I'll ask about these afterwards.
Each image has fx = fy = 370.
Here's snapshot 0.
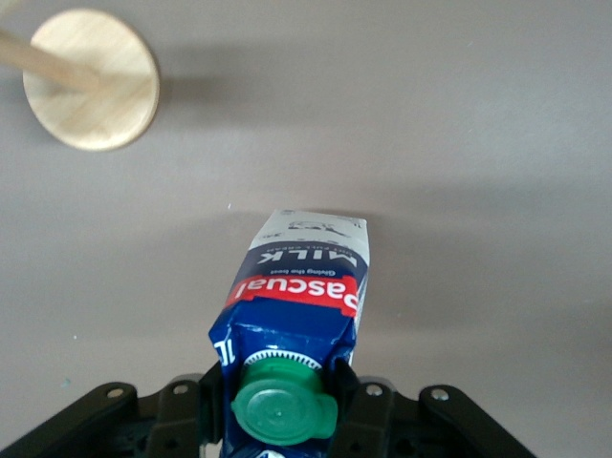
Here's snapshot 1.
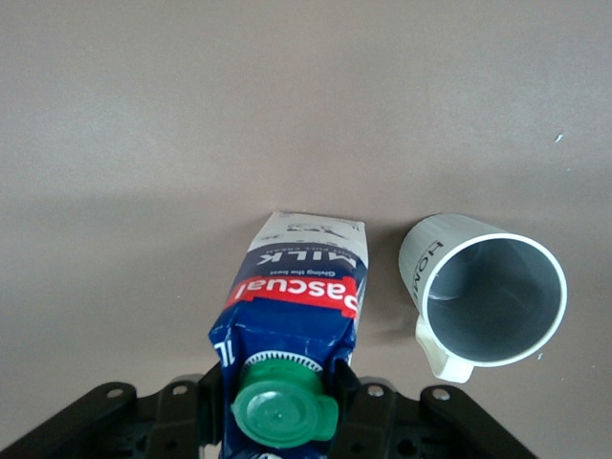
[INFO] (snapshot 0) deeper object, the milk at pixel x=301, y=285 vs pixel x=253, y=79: Pixel x=253, y=79.
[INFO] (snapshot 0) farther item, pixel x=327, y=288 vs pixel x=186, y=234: Pixel x=186, y=234.
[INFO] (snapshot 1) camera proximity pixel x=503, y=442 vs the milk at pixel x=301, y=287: Pixel x=503, y=442.
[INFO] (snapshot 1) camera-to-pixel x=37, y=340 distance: 0.344 metres.
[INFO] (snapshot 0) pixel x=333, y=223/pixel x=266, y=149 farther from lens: Pixel x=266, y=149.
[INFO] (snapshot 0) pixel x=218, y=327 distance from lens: 0.130 metres.
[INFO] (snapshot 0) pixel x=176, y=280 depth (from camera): 0.390 metres.
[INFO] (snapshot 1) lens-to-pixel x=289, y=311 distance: 0.139 metres.
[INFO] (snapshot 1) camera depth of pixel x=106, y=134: 0.302 metres.
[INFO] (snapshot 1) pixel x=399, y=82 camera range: 0.281 metres.
